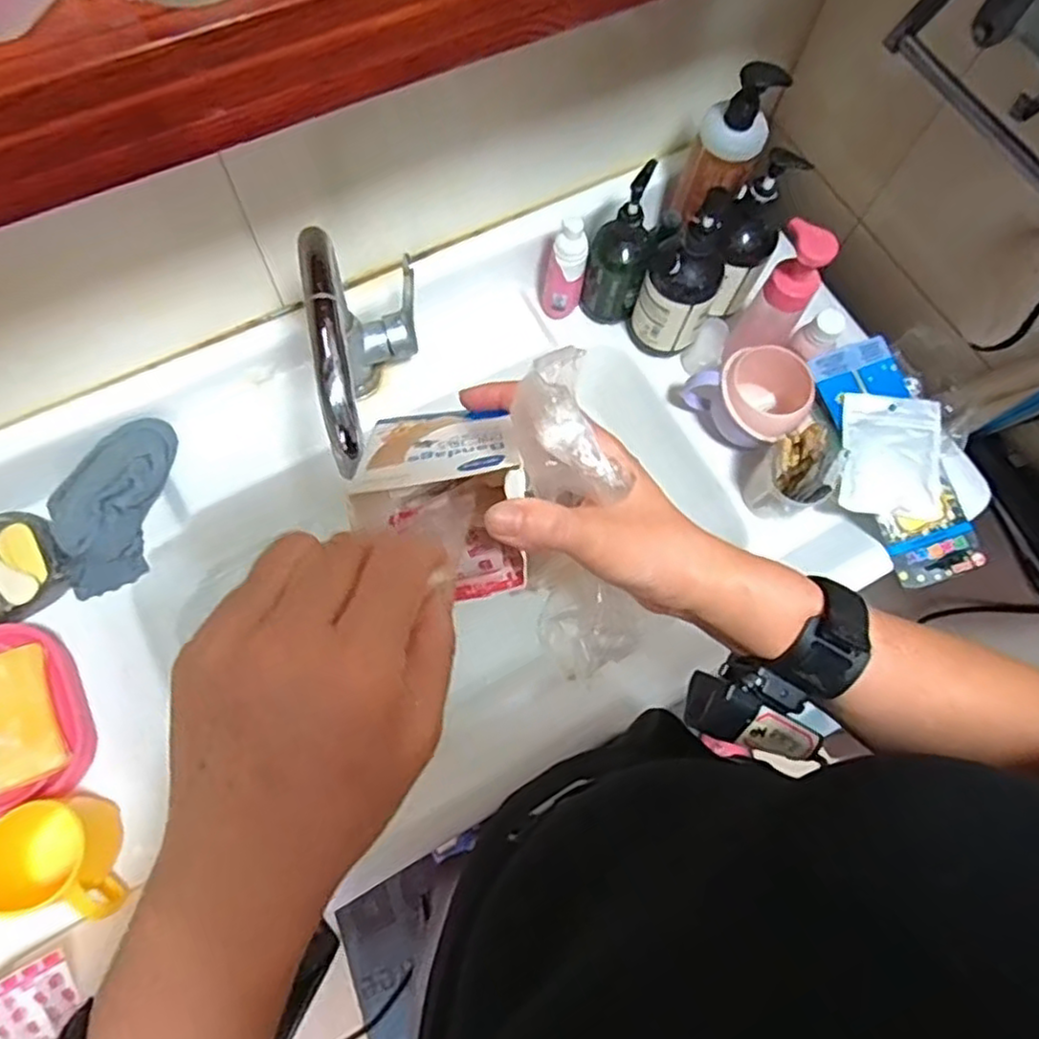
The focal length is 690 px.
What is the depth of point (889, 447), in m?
0.65
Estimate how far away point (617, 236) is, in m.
0.66
